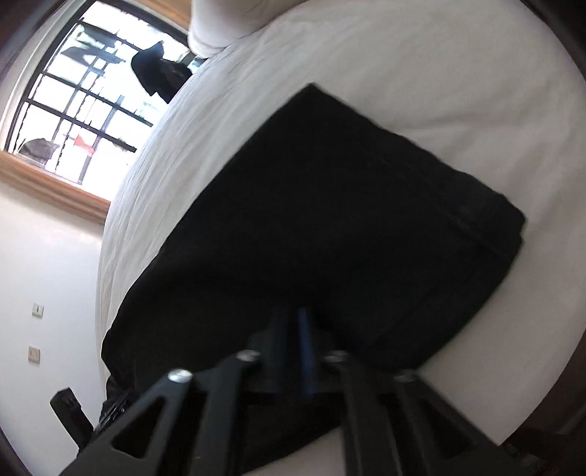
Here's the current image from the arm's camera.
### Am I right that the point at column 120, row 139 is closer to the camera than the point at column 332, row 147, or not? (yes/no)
No.

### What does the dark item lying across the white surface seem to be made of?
It seems to be made of soft black fabric.

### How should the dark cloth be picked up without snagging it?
Pinch a fold gently and lift slowly.

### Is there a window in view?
Yes, there is a bright window with dark bars in the upper left.

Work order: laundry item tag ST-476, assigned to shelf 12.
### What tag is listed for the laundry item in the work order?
The laundry item's tag is ST-476.

